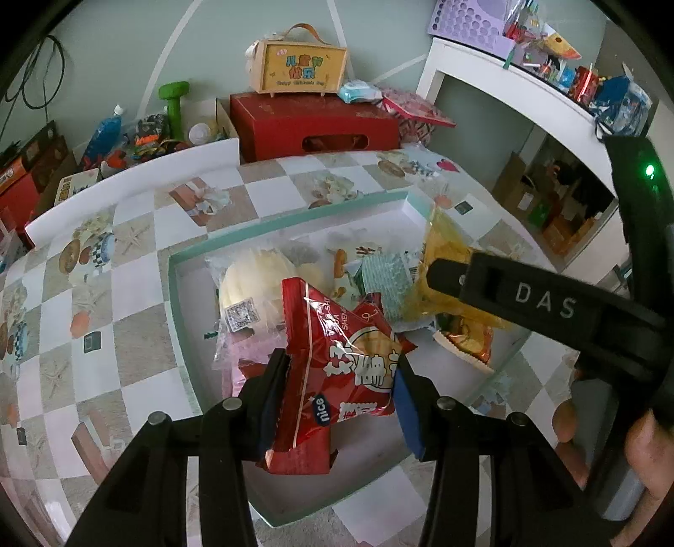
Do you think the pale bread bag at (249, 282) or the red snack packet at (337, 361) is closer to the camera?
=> The red snack packet sits closer.
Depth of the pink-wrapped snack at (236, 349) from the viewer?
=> Estimated at 0.127 m.
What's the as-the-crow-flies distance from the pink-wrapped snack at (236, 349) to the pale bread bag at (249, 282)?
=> I get 0.043 m.
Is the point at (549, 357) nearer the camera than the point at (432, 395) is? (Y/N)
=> N
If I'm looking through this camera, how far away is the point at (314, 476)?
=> It's about 0.148 m away.
